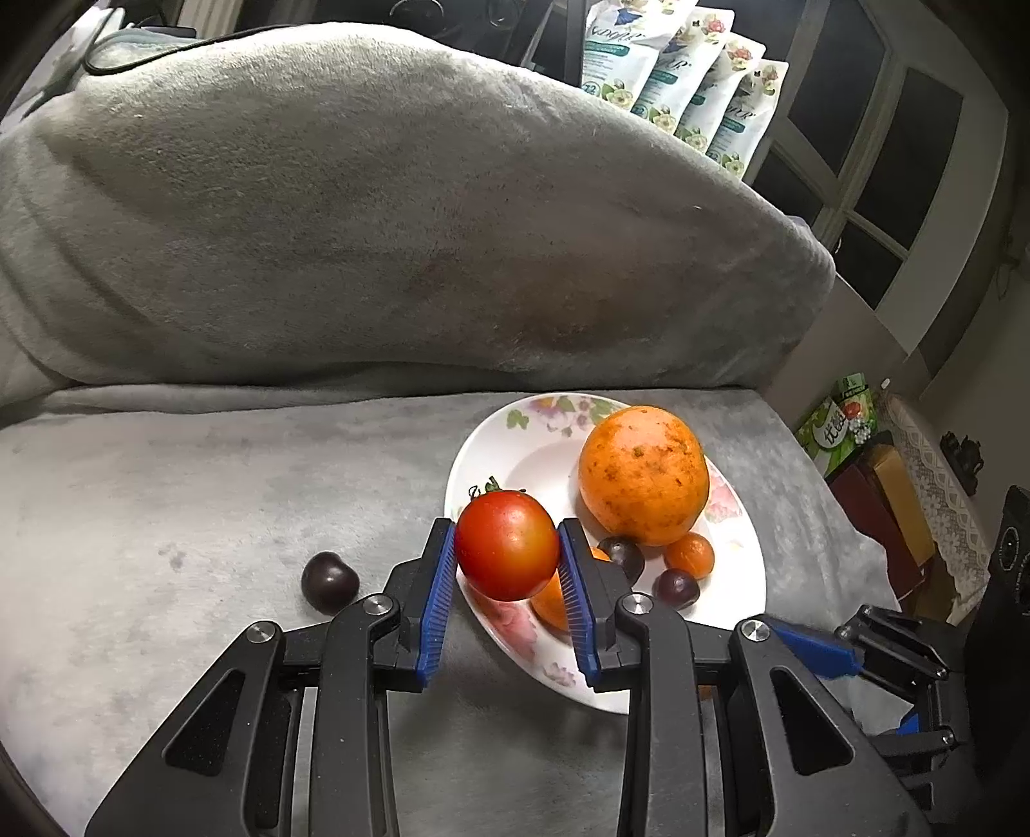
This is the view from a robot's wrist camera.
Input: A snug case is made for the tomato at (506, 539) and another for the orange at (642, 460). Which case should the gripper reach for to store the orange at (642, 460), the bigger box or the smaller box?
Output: The bigger box.
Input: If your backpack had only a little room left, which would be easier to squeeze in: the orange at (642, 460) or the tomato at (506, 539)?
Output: The tomato.
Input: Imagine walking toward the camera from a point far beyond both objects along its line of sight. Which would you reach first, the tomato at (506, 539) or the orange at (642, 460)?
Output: The orange.
